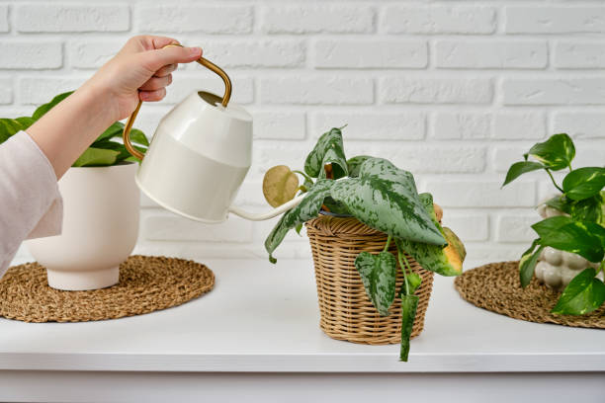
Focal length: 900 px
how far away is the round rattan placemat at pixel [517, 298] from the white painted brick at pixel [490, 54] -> approx 0.46 m
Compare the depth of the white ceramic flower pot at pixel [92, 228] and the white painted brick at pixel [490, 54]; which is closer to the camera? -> Closer: the white ceramic flower pot
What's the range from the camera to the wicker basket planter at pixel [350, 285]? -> About 1.07 m.
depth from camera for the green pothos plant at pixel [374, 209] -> Maybe 0.99 m.
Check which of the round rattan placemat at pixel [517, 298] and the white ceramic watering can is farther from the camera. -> Looks like the round rattan placemat.
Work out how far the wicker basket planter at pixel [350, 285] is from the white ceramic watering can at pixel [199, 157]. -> About 0.24 m.
